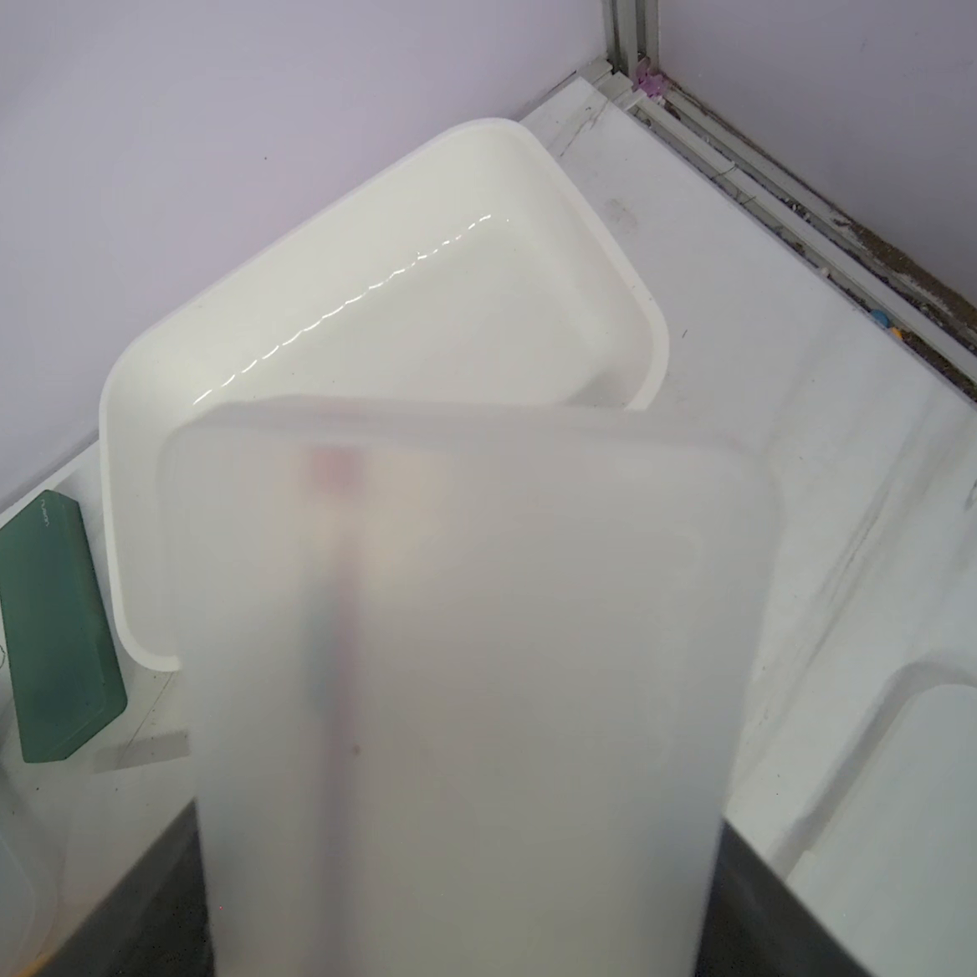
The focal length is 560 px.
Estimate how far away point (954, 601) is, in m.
0.26
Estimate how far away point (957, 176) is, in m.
0.30
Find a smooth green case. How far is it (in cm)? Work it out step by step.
Pixel: (70, 695)
Endpoints: (41, 493), (77, 749)
Size in the image = √((77 − 41)² + (749 − 493)²) = 259 px
Real size ≈ 20.0 cm
Depth = focal length × real size ÷ size in the image = 560 × 20.0 ÷ 259 = 43.2 cm
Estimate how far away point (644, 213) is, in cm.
39.2
